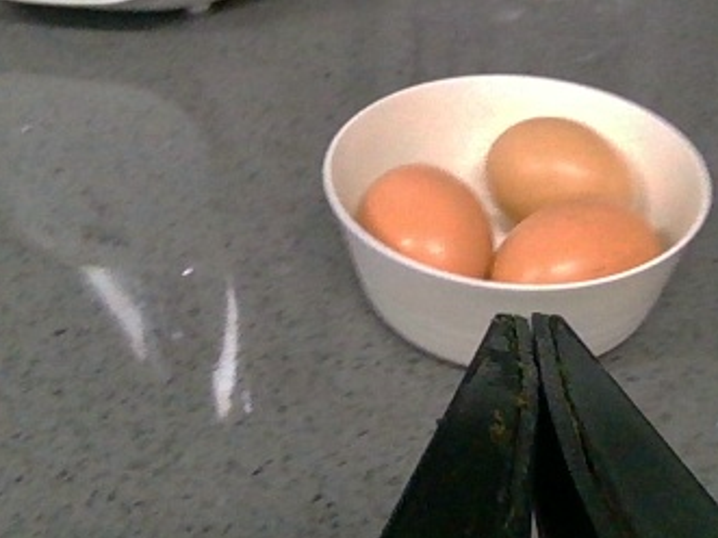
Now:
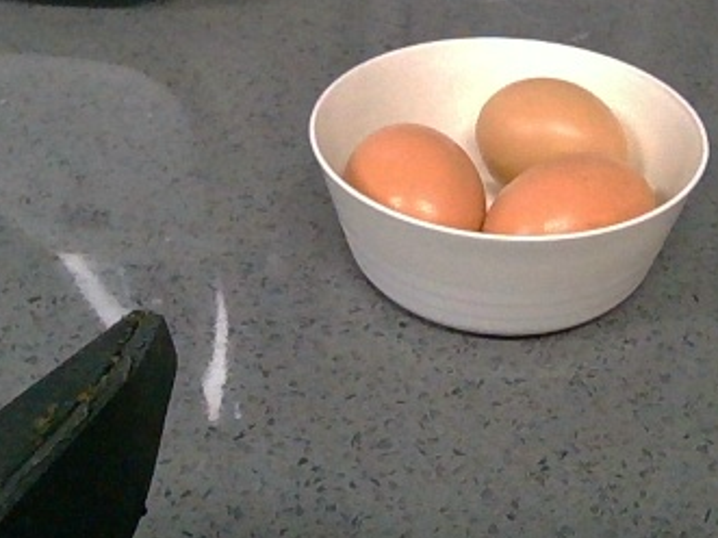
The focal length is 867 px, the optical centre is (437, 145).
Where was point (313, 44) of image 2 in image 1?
[326, 69]
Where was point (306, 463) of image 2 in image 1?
[321, 499]
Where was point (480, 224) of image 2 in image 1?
[487, 269]
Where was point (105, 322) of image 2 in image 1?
[128, 356]
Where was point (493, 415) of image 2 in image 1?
hidden
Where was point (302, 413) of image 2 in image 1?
[317, 449]
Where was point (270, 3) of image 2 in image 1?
[284, 26]
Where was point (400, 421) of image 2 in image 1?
[410, 459]
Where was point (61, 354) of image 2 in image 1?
[87, 388]
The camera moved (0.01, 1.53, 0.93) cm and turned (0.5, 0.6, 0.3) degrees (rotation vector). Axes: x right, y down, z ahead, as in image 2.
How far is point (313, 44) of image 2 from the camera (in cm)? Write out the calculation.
In image 1: (326, 69)
Lens distortion: small
Corrected for the turn = (326, 69) rotated by (-0.5, -0.6, -0.3) degrees = (316, 77)
Shift in y = 77 - 44 = 33 px
Pixels from centre = 77 - 145 = -68 px
Depth = (focal length * move down - pixels from centre * move ahead) / shift = (867 * 1.53 - (-68) * 0.93) / 33 = (1326.51 - (-63.24)) / 33 = 1389.75 / 33 = 42.1 cm
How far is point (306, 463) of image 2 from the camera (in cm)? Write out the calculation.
In image 1: (321, 499)
Lens distortion: small
Corrected for the turn = (321, 499) rotated by (-0.5, -0.6, -0.3) degrees = (313, 509)
Shift in y = 509 - 463 = 46 px
Pixels from centre = 509 - 145 = 364 px
Depth = (focal length * move down - pixels from centre * move ahead) / shift = (867 * 1.53 - 364 * 0.93) / 46 = (1326.51 - 338.52) / 46 = 987.99 / 46 = 21.5 cm
